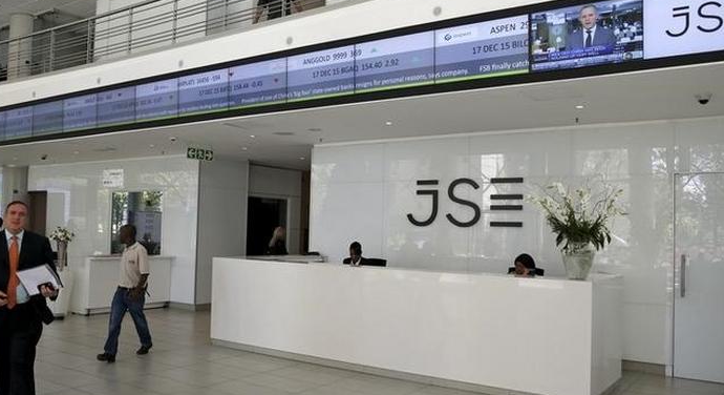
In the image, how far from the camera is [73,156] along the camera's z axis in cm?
1389

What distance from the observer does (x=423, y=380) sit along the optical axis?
6.57 metres

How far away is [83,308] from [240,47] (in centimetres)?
608

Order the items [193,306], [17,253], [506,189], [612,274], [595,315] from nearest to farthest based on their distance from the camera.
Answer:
1. [17,253]
2. [595,315]
3. [612,274]
4. [506,189]
5. [193,306]

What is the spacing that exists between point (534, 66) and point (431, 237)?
4175 mm

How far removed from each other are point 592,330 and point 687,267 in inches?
100

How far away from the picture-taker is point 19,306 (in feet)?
15.5

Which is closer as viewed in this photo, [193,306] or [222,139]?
[222,139]

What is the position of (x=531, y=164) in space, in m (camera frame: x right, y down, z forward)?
(2.36, -0.46, 8.50)

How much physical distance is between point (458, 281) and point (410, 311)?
26.1 inches

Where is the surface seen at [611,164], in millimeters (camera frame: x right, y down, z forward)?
(3239, -430, 7919)

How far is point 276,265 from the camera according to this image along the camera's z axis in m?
7.84

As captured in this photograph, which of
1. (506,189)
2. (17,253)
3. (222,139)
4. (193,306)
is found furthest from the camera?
(193,306)

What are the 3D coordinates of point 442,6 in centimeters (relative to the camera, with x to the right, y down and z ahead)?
(82, -194, 621)

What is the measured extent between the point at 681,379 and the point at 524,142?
3560 millimetres

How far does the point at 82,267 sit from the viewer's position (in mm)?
11437

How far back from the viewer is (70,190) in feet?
50.5

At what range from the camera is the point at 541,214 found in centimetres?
833

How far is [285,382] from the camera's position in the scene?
6.55 m

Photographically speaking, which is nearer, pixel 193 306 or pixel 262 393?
pixel 262 393

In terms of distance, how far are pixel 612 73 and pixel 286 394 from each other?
169 inches

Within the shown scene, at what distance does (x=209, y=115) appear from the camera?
845 cm
